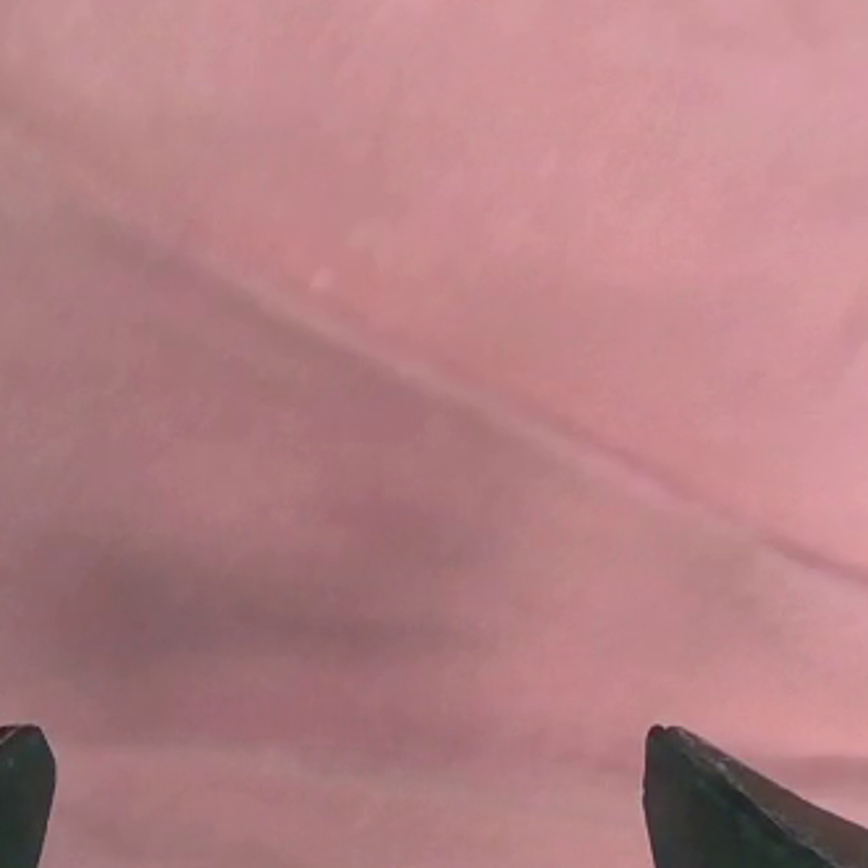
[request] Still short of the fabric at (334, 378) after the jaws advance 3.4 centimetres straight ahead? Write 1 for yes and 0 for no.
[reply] 1
